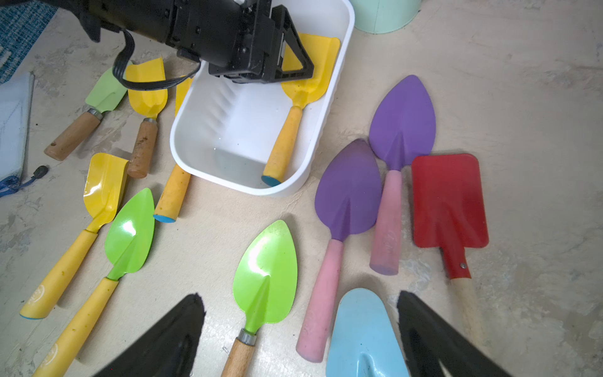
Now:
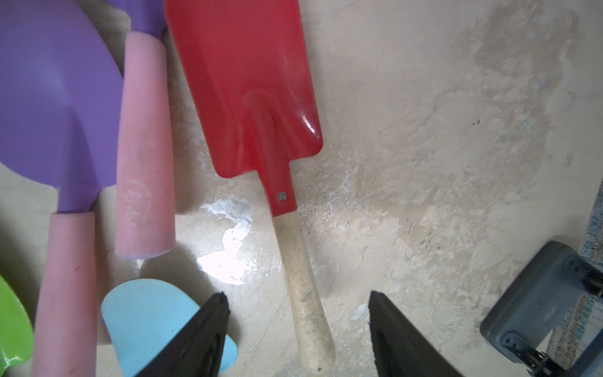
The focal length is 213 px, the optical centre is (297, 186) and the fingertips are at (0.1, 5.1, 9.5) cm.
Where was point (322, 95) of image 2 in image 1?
[486, 213]
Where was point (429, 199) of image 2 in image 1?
[595, 313]
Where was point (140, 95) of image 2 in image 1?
[393, 195]
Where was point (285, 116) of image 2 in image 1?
[463, 219]
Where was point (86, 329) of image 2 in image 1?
[333, 308]
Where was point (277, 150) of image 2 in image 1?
[457, 238]
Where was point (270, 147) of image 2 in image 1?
[452, 235]
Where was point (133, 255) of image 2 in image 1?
[385, 267]
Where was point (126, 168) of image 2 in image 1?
[387, 224]
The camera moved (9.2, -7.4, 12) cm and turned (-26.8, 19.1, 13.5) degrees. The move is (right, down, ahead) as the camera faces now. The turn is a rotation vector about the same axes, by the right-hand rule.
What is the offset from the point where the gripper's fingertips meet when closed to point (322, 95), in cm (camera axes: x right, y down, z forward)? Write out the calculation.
Match in image 1: (486, 213)
Lens distortion: small
With the camera's turn undone = (486, 213) rotated by (26.8, -19.1, -13.5) degrees = (385, 82)
Shift in x = 385 - 322 = 63 px
Pixels from centre = 385 - 297 = 88 px
Depth = (focal length × move right - pixels from centre × move ahead) / shift = (213 × 9.2 - 88 × 12) / 63 = (1959.6 - 1056) / 63 = 903.6 / 63 = 14.3 cm
Right of the camera ≈ 1.7 cm
Down from the camera ≈ -5.7 cm
Offset = (right, down, depth) - fingertips = (1.7, -5.7, 14.3) - (0.1, 5.1, 9.5) = (1.6, -10.8, 4.8) cm
Would closing now pinch that exact spot? no
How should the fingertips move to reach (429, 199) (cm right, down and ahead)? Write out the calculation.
Match in image 1: (595, 313)
Lens distortion: small, but non-square pixels can throw off triangulation
Depth ≈ 16.4 cm
Right of the camera = (x - centre x) × depth / focal length = (429 - 297) × 16.4 / 213 = 10.2 cm
Down from the camera = (y - centre y) × depth / focal length = (199 - 186) × 16.4 / 213 = 1.0 cm
Offset = (right, down, depth) - fingertips = (10.2, 1.0, 16.4) - (0.1, 5.1, 9.5) = (10.1, -4.1, 6.9) cm
Would closing now pinch that exact spot? no
